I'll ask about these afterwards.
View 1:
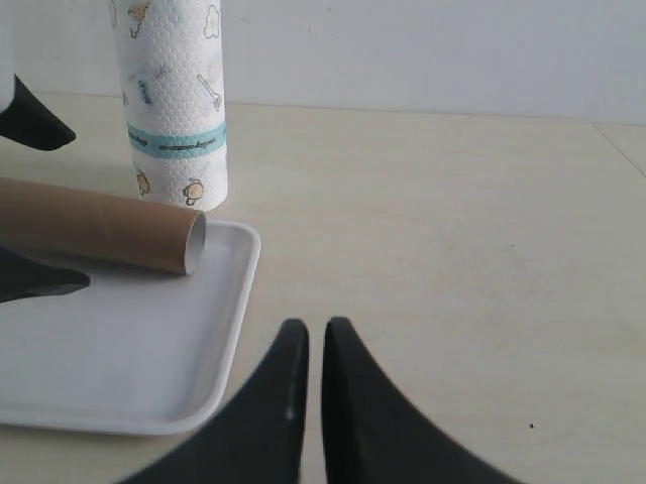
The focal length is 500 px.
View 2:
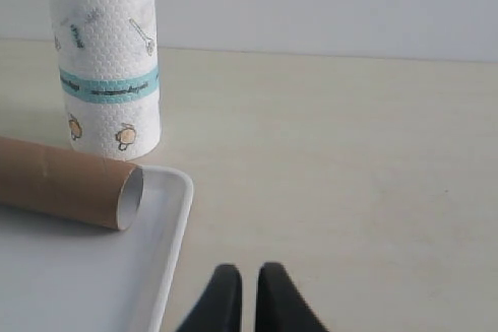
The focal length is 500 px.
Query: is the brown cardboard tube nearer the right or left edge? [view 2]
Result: left
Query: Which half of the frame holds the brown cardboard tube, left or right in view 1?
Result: left
